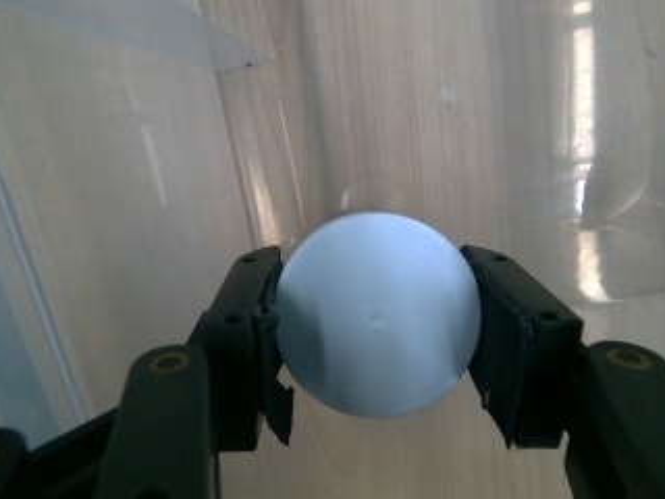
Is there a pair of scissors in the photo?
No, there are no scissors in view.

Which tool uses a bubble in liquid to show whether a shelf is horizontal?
A spirit level

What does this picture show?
A gripper's two jaws hold a pale, round-topped object above a wood-grain surface, with clear plastic around it.

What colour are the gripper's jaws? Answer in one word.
Black

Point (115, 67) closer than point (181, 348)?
no

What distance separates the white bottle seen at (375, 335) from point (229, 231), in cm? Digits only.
8.3

